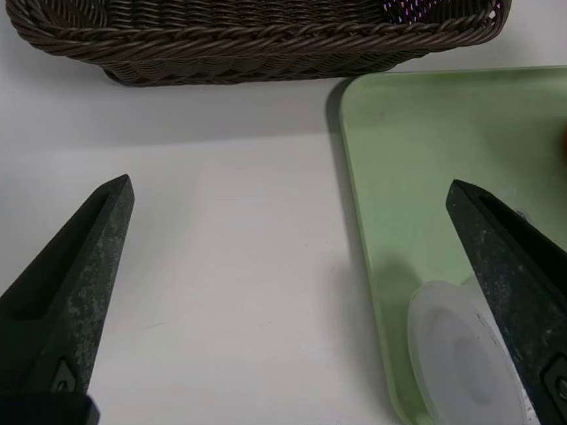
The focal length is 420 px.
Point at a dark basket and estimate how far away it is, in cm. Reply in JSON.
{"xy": [313, 35], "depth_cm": 24.4}
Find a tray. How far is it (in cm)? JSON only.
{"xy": [441, 126], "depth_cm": 34.3}
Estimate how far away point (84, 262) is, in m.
0.086
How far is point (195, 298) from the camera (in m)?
0.287
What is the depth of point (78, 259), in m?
0.087
